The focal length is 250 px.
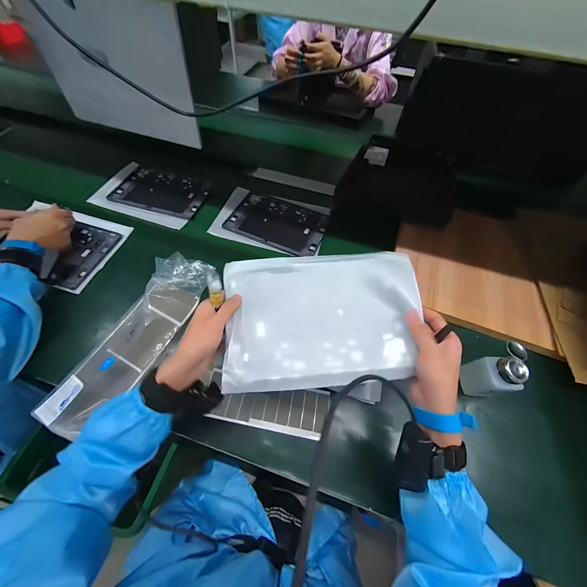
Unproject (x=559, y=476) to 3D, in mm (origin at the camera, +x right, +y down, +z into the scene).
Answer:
(424, 291, 402)

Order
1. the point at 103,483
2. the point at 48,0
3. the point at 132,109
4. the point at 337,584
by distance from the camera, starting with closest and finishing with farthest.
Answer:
the point at 103,483 → the point at 337,584 → the point at 48,0 → the point at 132,109

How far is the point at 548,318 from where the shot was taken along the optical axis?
1.696 ft

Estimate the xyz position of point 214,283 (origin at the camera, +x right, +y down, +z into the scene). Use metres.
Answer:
(-0.106, -0.013, 0.338)

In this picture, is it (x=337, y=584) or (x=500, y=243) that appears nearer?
(x=337, y=584)

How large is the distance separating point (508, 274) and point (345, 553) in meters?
0.663

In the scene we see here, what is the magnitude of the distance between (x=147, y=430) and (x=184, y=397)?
0.054 m

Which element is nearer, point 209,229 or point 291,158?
point 209,229

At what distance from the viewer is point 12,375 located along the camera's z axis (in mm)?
448

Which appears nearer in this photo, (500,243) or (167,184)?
(500,243)

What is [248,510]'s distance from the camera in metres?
0.469

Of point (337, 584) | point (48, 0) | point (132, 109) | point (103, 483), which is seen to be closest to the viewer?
point (103, 483)

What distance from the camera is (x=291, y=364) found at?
1.105 feet

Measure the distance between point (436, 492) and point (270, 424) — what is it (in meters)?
0.247

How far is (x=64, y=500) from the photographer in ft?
0.930

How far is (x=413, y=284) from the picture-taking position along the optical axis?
1.192ft

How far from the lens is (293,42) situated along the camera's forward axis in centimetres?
103.1

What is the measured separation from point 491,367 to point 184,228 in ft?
2.356

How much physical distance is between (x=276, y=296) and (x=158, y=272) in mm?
301

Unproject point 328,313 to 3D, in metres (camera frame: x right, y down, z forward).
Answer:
(0.051, 0.029, 0.364)

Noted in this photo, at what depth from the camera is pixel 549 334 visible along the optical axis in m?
0.501

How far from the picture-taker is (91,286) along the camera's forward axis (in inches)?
21.87

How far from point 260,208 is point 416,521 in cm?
69.6
